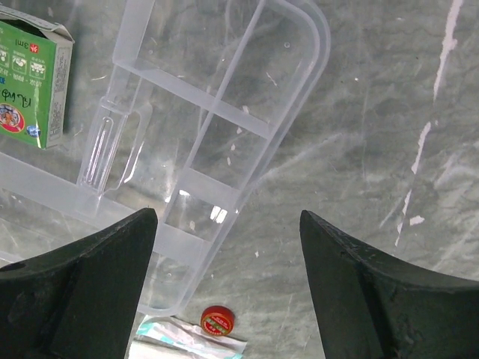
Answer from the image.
Q: If the robot picked up the green medicine carton at column 34, row 82 and carried it over to the white-and-teal sachet at column 187, row 342, would it move up or down in the image?
A: down
Q: To get to the green medicine carton at column 34, row 82, must the small red tin at column 218, row 321 move right or left in the picture?
A: left
Q: Moving the white-and-teal sachet at column 187, row 342 toward the green medicine carton at column 34, row 82: is that a move to the left or to the right in this view?
A: left
